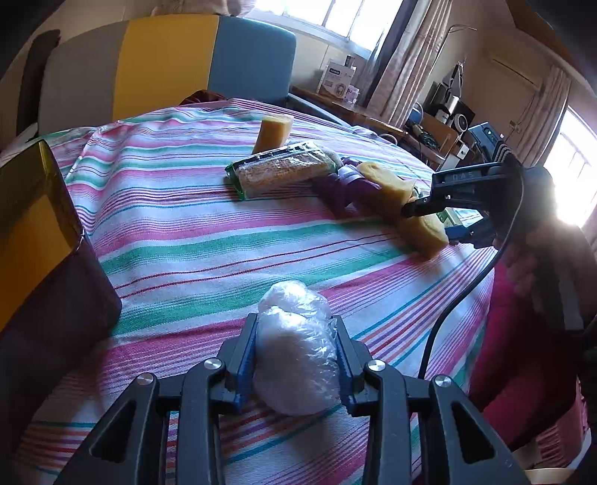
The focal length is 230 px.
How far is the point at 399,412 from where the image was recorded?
0.168 ft

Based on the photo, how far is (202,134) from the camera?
0.291m

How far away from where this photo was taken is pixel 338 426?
0.097 meters

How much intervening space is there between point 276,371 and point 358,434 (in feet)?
0.209

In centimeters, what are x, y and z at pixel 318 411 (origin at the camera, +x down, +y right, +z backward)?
(7.1, 1.2, -9.1)

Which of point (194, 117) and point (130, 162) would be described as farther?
point (194, 117)

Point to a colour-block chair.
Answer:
[168,60]

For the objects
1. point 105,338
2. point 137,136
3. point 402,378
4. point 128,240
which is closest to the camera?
point 402,378

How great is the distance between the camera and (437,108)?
1640mm

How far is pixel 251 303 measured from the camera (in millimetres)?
134

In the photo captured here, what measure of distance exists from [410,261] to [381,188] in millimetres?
88

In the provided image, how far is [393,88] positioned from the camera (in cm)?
115.9

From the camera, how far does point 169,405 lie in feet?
0.200

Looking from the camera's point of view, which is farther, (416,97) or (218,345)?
(416,97)

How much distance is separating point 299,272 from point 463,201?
0.172 meters

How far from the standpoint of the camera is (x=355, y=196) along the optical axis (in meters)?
0.232

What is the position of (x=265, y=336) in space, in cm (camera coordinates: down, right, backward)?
(3.4, -1.3, -9.8)

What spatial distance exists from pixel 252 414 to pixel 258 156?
0.719ft

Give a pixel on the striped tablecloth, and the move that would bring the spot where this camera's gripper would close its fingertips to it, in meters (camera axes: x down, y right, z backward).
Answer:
(179, 239), offset (-0.050, -0.081, -0.018)
